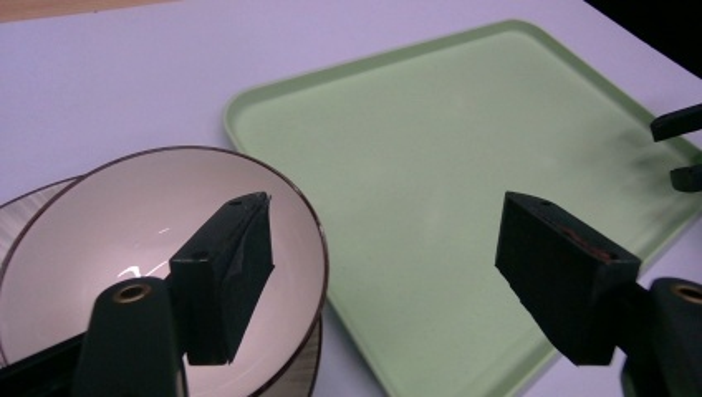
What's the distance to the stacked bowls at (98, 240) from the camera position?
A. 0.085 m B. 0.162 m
B.
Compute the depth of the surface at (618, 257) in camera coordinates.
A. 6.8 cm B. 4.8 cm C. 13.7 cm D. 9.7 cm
A.
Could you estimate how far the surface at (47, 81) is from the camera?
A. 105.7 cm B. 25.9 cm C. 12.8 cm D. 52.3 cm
B.
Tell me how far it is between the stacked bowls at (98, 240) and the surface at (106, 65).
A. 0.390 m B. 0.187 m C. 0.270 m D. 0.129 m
B.
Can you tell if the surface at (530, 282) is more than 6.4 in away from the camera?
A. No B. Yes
A.
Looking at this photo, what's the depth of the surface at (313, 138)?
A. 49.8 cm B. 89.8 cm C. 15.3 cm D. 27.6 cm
D.
